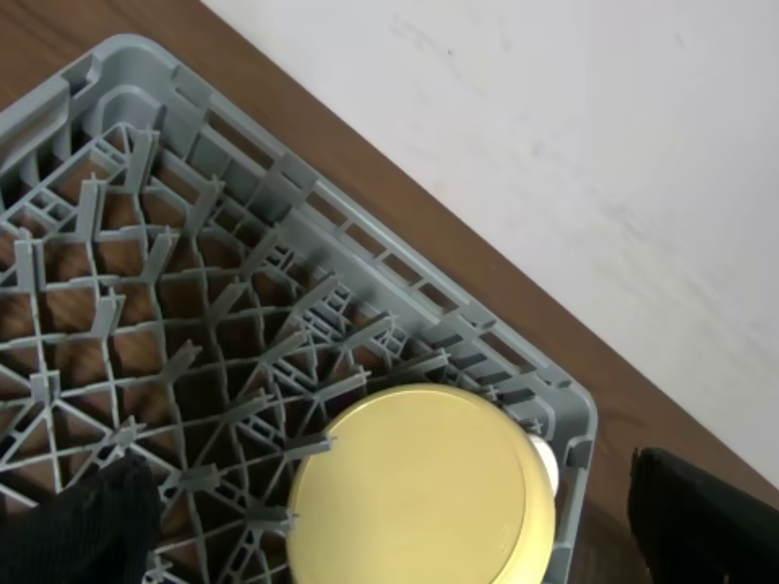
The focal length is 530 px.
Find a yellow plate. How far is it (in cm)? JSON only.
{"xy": [421, 503], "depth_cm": 33.6}
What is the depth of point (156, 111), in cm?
40.9
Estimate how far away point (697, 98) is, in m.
0.422
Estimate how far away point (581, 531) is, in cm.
54.5
